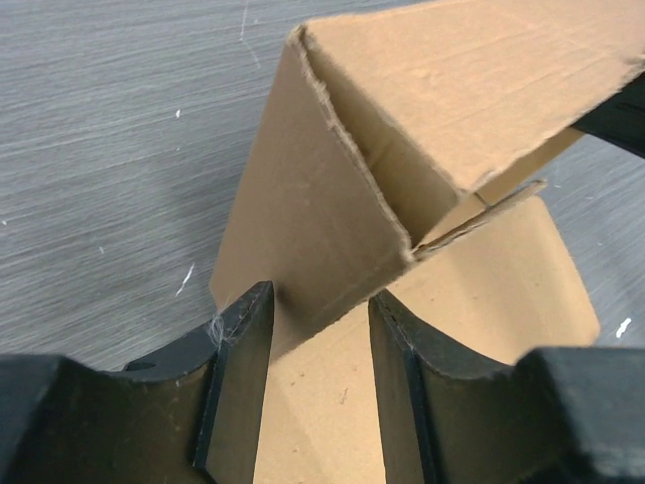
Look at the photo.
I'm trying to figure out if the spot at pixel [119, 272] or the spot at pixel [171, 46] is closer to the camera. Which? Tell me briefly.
Should be the spot at pixel [119, 272].

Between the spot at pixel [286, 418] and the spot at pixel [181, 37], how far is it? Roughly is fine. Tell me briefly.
Estimated: 0.29m.

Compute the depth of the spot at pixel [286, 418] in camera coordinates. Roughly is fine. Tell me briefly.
Estimated at 0.27m.

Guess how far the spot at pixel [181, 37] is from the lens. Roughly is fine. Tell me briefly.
Roughly 0.30m from the viewpoint.

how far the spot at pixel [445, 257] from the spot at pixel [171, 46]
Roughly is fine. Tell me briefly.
Looks like 0.28m.

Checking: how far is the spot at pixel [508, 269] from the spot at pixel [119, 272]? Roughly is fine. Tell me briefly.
Around 0.32m.

